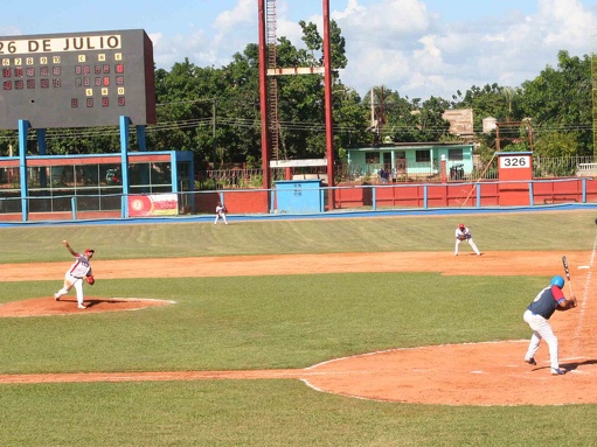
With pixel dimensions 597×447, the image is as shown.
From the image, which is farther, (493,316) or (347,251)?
(347,251)

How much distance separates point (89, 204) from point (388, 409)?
53.7m

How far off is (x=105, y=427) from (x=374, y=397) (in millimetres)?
4333

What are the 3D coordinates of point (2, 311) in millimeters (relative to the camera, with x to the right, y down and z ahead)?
(-8445, 2506, 29172)

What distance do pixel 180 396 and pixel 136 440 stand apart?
3.24 meters

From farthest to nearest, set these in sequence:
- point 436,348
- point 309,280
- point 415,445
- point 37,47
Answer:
point 37,47
point 309,280
point 436,348
point 415,445

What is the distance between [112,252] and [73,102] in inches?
703

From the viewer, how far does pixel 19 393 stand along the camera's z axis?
17.2m

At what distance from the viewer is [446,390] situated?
1642 cm

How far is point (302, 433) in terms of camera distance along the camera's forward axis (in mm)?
13327

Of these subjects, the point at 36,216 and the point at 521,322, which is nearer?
the point at 521,322

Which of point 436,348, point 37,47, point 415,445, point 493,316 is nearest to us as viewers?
point 415,445

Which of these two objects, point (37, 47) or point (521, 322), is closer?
point (521, 322)

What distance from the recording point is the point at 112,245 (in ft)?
174

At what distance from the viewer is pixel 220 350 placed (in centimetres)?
2153

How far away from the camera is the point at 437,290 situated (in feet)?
101

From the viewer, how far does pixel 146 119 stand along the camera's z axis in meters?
64.9

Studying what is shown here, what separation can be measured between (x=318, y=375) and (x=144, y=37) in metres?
48.0

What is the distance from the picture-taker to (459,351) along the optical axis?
20.4 meters

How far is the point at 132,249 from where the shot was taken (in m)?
51.3

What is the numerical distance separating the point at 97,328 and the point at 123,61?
40421mm

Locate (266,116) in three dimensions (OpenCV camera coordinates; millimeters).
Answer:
(-2227, -7605, 71504)

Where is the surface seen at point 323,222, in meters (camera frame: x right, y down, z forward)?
(1.47, -0.07, 60.30)
